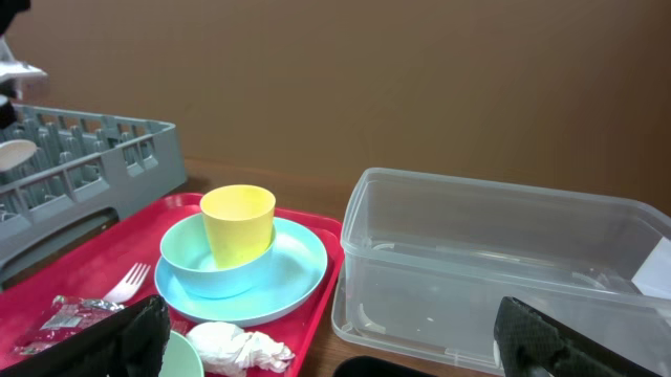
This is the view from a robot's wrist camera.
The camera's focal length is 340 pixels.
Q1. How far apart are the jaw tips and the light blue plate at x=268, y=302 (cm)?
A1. approx. 27.0 centimetres

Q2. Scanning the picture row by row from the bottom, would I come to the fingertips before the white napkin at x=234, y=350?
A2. no

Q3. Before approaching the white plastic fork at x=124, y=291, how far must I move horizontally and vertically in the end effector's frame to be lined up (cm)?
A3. left: 21.3 centimetres; down: 16.8 centimetres

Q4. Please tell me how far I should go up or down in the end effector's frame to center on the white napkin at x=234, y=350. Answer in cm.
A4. down: 15.5 centimetres

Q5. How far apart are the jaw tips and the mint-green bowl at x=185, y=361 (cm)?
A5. approx. 19.7 centimetres

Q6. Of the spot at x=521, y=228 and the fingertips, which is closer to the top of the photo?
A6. the spot at x=521, y=228

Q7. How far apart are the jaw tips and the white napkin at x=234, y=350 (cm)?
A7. approx. 20.8 centimetres

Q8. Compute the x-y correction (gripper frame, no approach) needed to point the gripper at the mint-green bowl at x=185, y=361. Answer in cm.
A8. left: 10.4 centimetres; down: 13.9 centimetres

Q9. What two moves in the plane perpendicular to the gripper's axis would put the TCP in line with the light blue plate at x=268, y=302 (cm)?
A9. left: 6.6 centimetres; down: 17.8 centimetres

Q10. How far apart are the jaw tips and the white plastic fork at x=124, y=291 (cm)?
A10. approx. 33.3 centimetres

